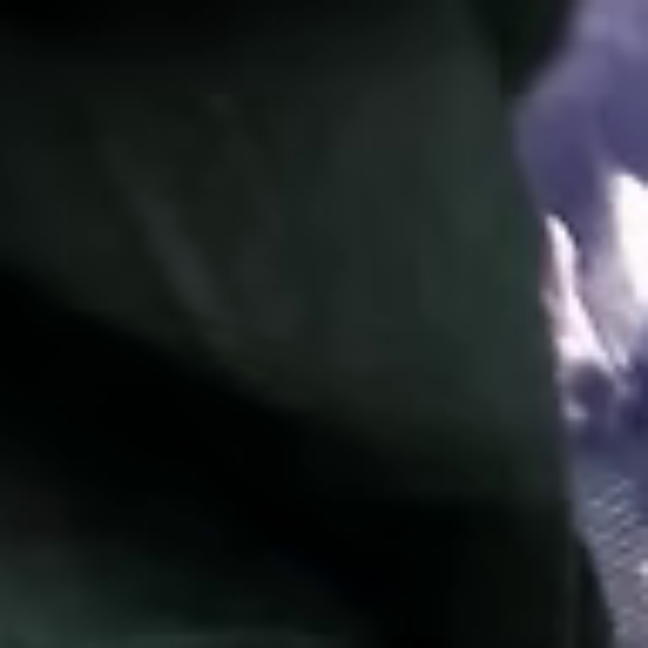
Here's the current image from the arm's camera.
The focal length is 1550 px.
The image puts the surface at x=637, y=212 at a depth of 5.6 inches.
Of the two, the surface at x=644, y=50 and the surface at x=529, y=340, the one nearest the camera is the surface at x=644, y=50.
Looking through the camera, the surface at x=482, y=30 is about 5.5 inches away.
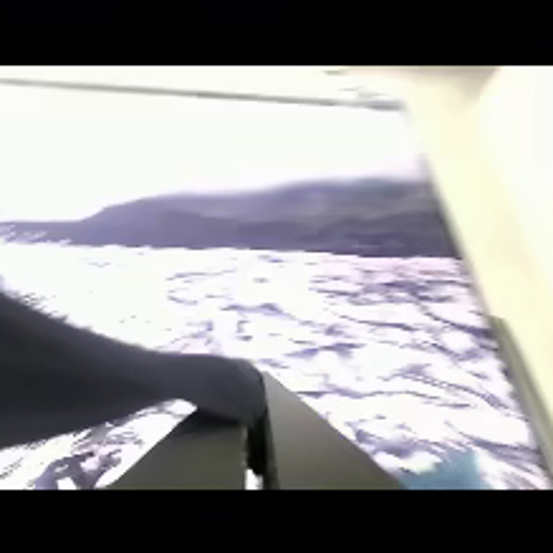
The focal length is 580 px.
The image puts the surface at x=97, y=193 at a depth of 32.8 inches.
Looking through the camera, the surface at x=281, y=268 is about 32.6 inches away.
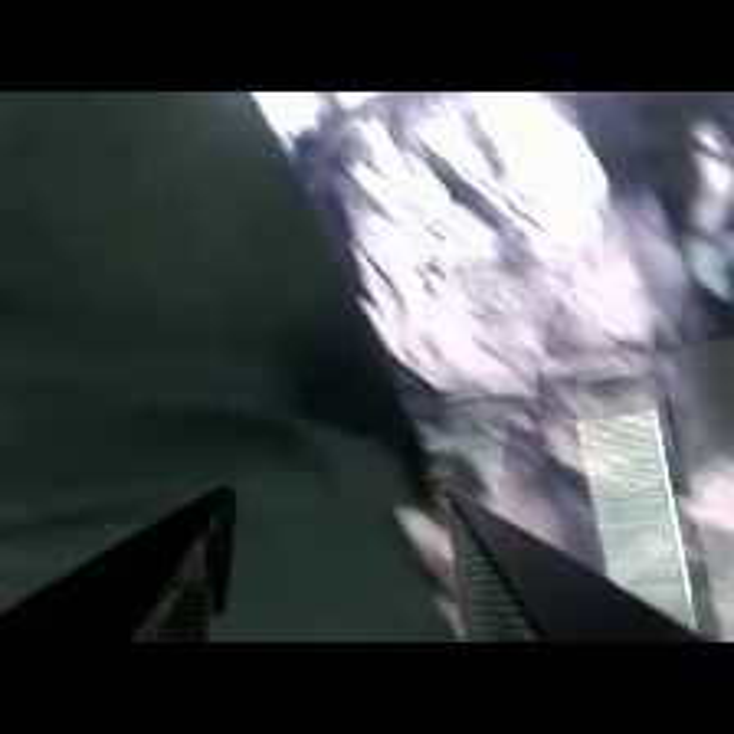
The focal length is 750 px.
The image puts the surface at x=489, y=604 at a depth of 5.2 inches.
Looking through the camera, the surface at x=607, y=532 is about 8.8 inches away.
